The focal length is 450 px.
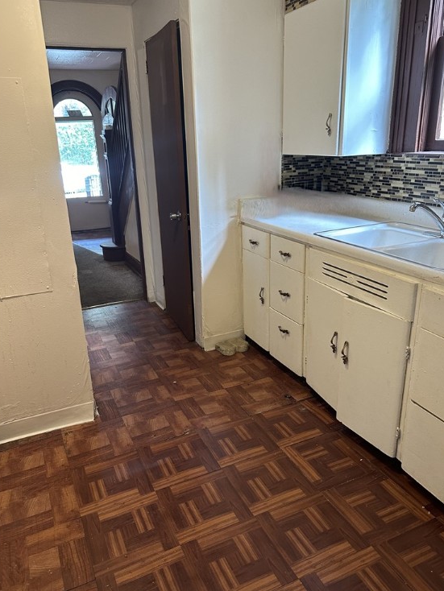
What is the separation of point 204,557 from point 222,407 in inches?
35.3

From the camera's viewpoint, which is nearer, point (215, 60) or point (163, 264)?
point (215, 60)

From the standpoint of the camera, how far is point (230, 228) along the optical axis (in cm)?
287

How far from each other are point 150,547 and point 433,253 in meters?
1.67

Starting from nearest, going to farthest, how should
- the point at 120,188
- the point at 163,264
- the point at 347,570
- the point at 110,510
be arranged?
the point at 347,570 < the point at 110,510 < the point at 163,264 < the point at 120,188

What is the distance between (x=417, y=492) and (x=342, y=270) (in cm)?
95

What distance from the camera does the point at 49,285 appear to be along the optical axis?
6.84ft

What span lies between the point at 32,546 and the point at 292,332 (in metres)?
1.55

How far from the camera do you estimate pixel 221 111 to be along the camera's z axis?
264cm

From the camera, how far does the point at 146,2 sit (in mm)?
2968

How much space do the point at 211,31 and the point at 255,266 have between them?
134 cm

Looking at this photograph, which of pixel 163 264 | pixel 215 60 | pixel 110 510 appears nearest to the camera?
pixel 110 510

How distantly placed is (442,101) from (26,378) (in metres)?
2.48

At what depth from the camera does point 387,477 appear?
1878 mm

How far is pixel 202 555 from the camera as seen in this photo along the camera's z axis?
156cm

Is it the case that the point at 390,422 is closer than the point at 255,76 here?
Yes

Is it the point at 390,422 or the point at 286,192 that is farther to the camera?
the point at 286,192

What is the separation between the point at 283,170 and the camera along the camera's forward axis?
9.70 ft

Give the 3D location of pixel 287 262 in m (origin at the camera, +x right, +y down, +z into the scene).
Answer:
(0.35, -0.18, 2.44)

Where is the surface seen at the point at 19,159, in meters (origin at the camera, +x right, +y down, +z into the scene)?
(-0.84, -0.57, 1.89)

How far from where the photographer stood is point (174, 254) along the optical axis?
314 cm

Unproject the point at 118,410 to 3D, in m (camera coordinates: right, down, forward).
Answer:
(-0.55, 0.61, 2.40)

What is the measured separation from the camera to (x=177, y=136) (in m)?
2.71
